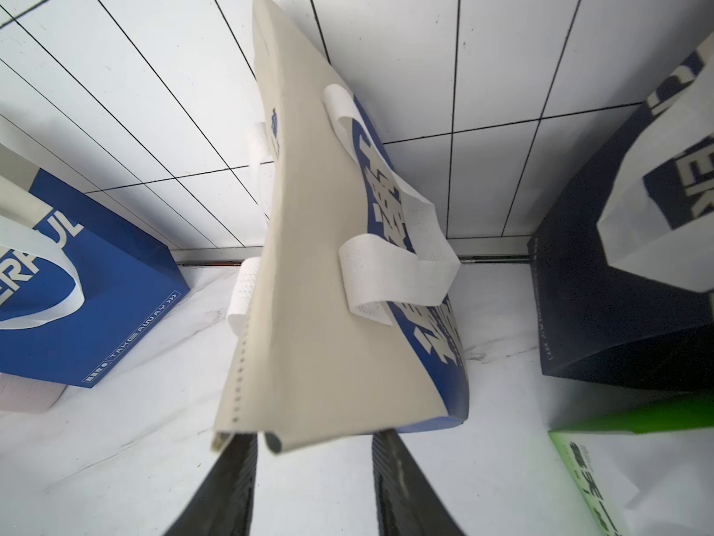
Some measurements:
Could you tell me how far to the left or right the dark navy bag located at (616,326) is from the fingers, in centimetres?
16.1 cm right
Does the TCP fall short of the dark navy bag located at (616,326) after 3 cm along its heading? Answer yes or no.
yes
